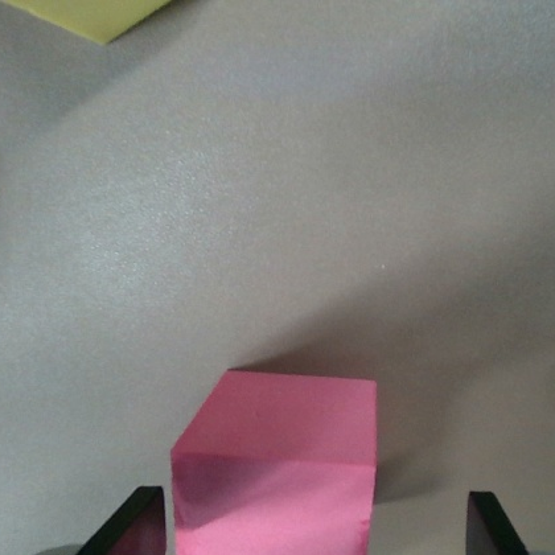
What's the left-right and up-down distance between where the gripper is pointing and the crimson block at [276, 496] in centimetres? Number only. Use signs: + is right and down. [-1.1, -1.3]
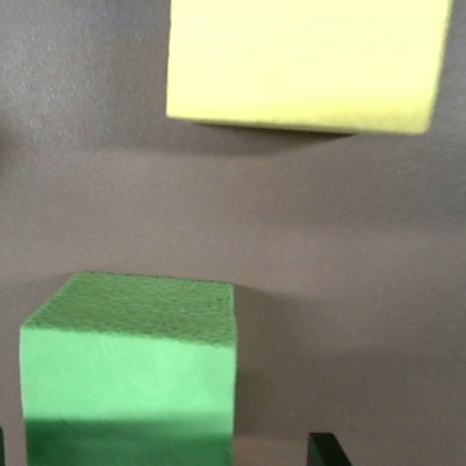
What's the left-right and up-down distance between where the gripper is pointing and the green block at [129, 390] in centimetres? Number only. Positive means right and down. [-0.6, -3.0]
